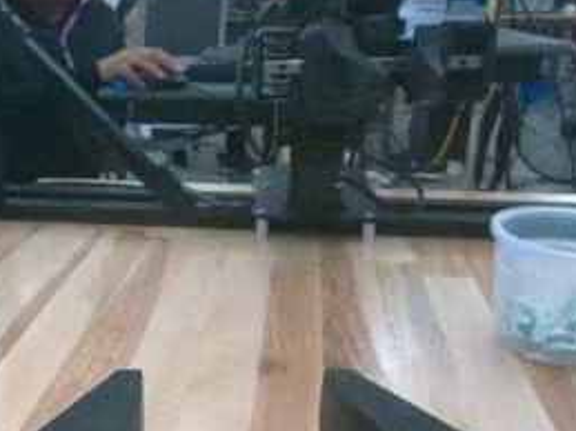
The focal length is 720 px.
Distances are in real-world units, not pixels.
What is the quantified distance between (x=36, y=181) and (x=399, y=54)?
465 mm

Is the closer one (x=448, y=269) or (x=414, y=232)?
(x=448, y=269)

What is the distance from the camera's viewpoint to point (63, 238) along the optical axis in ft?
2.36

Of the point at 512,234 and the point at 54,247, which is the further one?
the point at 54,247

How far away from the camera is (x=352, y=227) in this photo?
2.505 feet

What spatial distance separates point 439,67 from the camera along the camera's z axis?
1.837 feet

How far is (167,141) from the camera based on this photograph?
4.196 ft

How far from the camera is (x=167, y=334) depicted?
530mm

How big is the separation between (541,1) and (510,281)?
12.715 ft

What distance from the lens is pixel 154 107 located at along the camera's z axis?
4.145 feet

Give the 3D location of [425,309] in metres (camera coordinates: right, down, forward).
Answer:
(0.108, 0.077, 0.603)

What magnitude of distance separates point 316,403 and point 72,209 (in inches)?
16.75

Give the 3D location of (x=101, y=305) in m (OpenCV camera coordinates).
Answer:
(-0.152, 0.073, 0.571)

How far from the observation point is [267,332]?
0.55 meters

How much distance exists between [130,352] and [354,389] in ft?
1.39

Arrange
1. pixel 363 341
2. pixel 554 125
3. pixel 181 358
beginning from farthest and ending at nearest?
pixel 554 125 > pixel 363 341 > pixel 181 358

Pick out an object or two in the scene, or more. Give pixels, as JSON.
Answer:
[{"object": "person", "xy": [43, 3]}]

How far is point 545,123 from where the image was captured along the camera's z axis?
3424 millimetres
